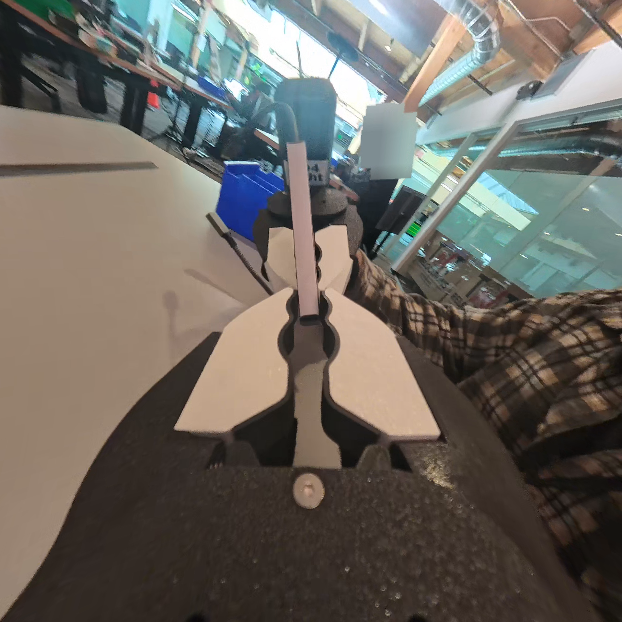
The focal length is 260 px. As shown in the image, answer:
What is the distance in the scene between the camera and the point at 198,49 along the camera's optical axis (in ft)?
13.04

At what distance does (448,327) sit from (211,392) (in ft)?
1.42

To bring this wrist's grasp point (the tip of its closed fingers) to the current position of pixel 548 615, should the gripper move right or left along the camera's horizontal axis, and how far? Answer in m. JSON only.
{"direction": "right", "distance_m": 0.034}

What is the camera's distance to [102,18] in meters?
3.33

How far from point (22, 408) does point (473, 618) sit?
0.23 m

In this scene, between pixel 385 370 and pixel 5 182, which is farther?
pixel 5 182

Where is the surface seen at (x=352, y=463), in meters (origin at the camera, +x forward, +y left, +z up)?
(0.237, -0.038, -0.138)

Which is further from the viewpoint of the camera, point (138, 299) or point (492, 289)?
point (492, 289)

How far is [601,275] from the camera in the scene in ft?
7.41

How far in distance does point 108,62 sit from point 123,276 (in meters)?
2.52

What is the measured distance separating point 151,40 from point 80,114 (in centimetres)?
192.3

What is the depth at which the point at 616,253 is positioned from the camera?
2234mm

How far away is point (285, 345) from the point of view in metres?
0.10

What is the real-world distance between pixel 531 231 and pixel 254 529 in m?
3.90

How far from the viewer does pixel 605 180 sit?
8.178 ft

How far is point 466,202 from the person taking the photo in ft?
12.57

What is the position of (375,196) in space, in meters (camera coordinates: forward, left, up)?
(1.797, -0.443, 0.789)

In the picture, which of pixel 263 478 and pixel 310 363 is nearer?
pixel 263 478

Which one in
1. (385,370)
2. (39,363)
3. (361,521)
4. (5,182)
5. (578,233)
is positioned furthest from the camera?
(578,233)

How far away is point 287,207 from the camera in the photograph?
9.02 inches

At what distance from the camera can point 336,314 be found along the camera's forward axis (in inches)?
4.15

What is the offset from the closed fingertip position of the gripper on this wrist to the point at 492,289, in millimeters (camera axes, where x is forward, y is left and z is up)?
(2595, -1903, 216)

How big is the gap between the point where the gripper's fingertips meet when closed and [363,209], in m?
1.88

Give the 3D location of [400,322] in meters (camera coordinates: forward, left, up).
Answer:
(0.400, -0.137, -0.017)

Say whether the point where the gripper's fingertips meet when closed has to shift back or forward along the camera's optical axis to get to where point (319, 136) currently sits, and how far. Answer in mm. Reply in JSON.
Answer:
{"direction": "forward", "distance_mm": 61}

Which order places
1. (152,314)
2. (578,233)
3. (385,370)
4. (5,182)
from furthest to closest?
(578,233) → (5,182) → (152,314) → (385,370)

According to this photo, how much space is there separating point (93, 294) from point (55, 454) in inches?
5.61
